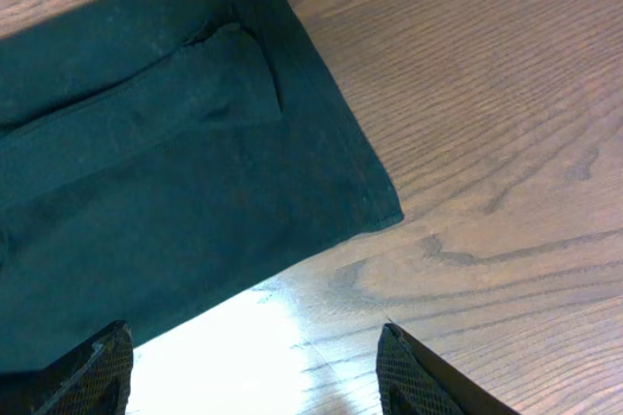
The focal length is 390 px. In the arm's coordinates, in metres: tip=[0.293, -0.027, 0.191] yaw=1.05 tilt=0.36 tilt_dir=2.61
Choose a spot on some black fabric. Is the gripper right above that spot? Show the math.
Black fabric: at (128, 159)
Going straight down, the gripper lands at: (256, 240)
Offset right in the picture ~ -0.096 m
Offset up in the picture ~ 0.061 m
Picture right, in the arm's axes = (cos(yaw), sin(yaw)) = (cos(1.05), sin(1.05)) = (0.498, 0.867)
Picture up, in the arm's axes = (-sin(yaw), cos(yaw)) = (-0.867, 0.498)
Move = offset right * picture right + offset up * picture up = -0.096 * (0.498, 0.867) + 0.061 * (-0.867, 0.498) = (-0.101, -0.053) m
Goal = tip + move = (0.293, -0.027) + (-0.101, -0.053) = (0.192, -0.080) m
Length of the move = sqrt((-0.101)**2 + (-0.053)**2) = 0.114 m
Lined up (within 0.02 m)? 0.114 >= 0.02, so no
